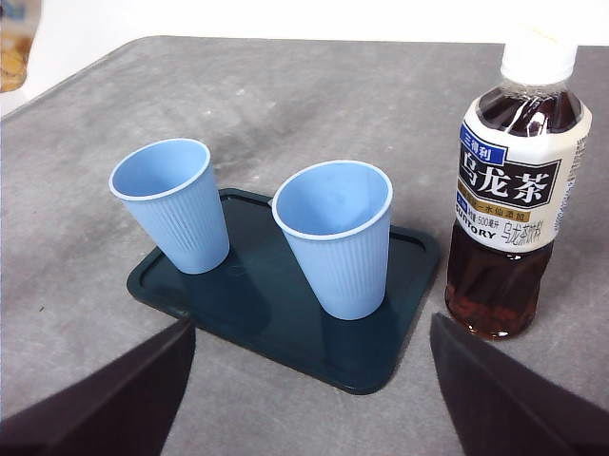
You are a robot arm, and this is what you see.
distance from camera to the tray at (276, 313), in inches? Answer: 14.2 in.
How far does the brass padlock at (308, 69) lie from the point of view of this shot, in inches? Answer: I can't answer that: there isn't a brass padlock in the photo.
Is the dark bottle less than 20 in out from the lens? (Y/N) Answer: Y.
If I'm looking through this camera, how far away is pixel (436, 345), in inches? Answer: 4.6 in.
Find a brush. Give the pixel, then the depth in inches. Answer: There isn't a brush in this view.
